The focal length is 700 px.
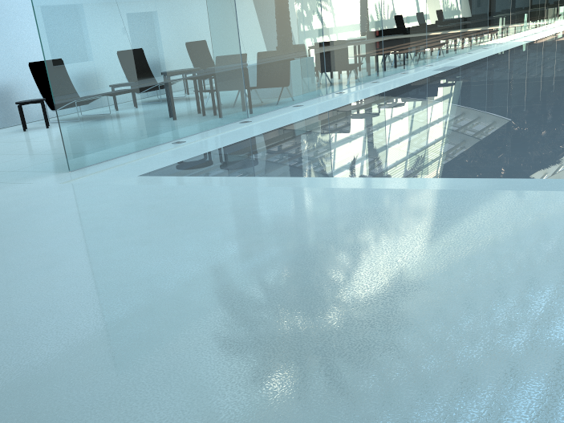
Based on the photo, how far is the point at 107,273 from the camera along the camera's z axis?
435cm

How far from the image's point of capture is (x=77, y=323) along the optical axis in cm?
355

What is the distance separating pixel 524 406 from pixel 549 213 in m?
2.54

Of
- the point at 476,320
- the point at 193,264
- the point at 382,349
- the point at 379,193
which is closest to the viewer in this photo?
the point at 382,349

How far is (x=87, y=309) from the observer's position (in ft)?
12.3

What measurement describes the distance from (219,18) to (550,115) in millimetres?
4887

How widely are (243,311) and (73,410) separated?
1.09m

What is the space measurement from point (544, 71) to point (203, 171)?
357 inches

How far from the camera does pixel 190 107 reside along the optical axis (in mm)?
10321

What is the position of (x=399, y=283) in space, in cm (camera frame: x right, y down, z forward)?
(61, 37, 365)

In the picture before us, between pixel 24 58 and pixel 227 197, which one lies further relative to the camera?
pixel 24 58

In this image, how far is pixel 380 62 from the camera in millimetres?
16155

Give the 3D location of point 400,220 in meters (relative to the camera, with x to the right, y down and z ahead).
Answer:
(0.80, 0.07, 4.84)

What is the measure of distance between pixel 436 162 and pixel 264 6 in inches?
238

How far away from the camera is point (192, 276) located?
4110mm

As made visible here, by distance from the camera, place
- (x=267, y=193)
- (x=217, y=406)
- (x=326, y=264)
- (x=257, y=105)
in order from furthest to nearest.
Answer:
(x=257, y=105), (x=267, y=193), (x=326, y=264), (x=217, y=406)

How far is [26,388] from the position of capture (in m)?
2.86

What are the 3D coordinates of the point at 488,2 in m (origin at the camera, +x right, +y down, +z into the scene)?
(6.29, -6.20, 23.22)

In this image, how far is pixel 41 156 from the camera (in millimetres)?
9984

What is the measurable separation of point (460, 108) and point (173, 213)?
5906 millimetres

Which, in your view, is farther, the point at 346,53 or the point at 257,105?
the point at 346,53

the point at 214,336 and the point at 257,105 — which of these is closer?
the point at 214,336

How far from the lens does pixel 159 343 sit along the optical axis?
3.19 m
